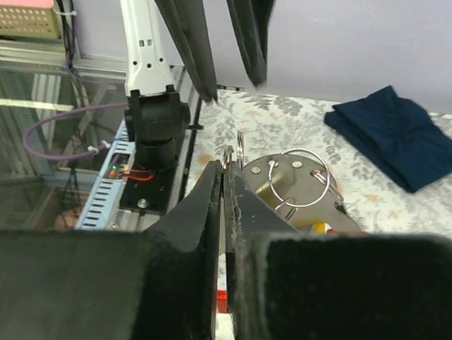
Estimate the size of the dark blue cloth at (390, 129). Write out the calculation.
True size ≈ 20.4 cm
Edge pixels: (357, 101), (443, 175)
Apparent size = √((443 − 357)² + (175 − 101)²) = 113 px
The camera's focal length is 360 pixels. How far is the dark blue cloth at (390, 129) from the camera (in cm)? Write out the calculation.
Depth = focal length × true size ÷ apparent size = 360 × 20.4 ÷ 113 = 65.0 cm
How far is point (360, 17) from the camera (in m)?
0.723
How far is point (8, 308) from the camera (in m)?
0.030
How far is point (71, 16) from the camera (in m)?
0.745
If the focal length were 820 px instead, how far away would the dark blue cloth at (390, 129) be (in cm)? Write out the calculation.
Depth = focal length × true size ÷ apparent size = 820 × 20.4 ÷ 113 = 148.0 cm
